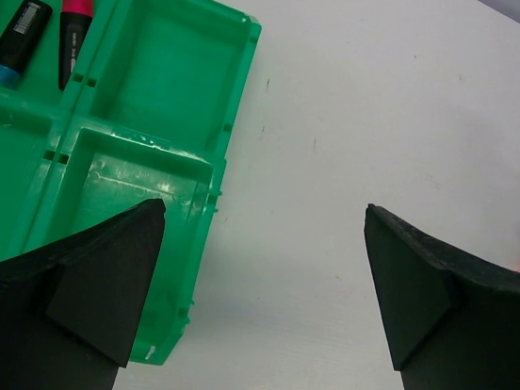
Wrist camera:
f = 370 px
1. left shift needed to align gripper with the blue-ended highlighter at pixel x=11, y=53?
yes
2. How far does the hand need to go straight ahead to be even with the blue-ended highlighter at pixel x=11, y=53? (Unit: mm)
197 mm
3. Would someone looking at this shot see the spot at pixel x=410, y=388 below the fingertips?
yes
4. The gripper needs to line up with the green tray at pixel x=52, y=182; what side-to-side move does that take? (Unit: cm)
left 15.3 cm
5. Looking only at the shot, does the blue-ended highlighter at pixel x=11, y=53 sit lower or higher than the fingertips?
higher
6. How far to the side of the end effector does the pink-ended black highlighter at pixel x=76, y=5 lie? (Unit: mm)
left 181 mm
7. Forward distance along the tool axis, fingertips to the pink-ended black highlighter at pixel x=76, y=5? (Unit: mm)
247 mm
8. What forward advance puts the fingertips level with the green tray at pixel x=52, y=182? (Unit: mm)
73 mm
